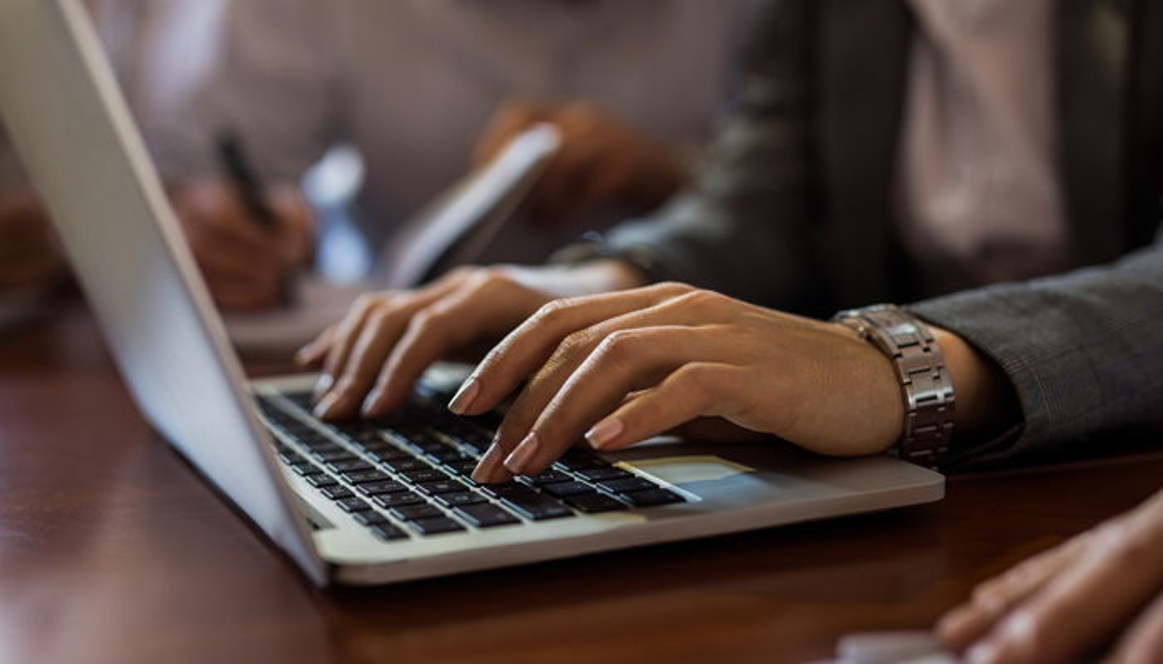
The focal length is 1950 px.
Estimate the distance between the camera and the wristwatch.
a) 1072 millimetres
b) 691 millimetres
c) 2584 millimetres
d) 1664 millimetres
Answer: b)
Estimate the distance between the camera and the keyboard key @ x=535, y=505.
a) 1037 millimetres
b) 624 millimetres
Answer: b)
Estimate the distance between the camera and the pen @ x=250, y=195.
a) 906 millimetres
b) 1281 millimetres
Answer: b)
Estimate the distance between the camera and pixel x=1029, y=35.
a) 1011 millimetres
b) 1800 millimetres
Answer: a)
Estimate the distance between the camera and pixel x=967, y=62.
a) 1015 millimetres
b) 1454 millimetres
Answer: a)
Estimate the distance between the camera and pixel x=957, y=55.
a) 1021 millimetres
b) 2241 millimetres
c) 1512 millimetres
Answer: a)
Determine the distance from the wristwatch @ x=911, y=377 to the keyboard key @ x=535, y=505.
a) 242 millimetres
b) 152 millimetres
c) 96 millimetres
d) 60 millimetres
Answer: b)
